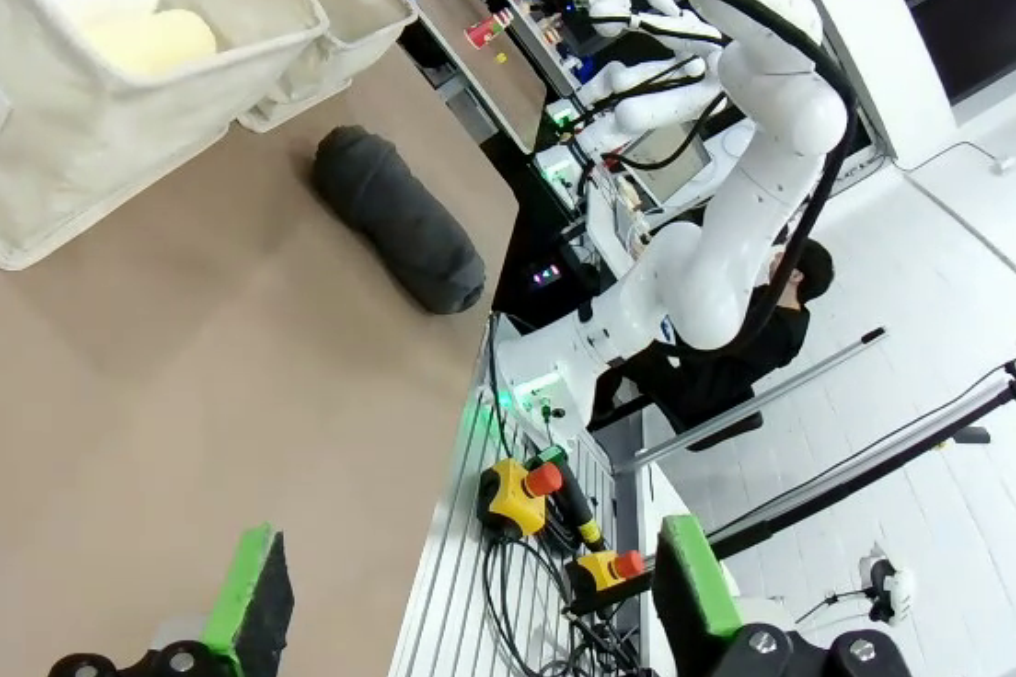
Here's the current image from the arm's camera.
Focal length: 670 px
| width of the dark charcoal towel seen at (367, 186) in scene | 69mm |
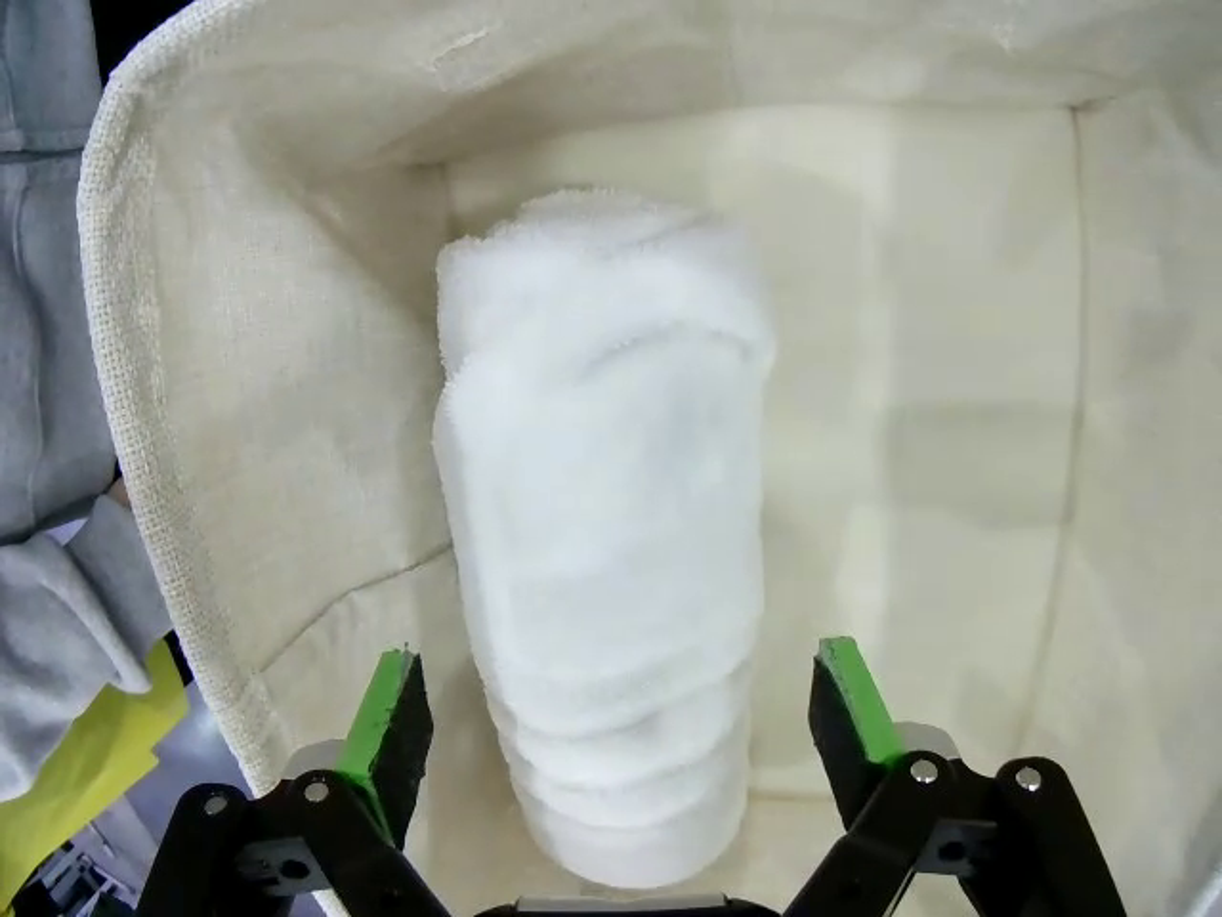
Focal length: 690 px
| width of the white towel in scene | 77mm |
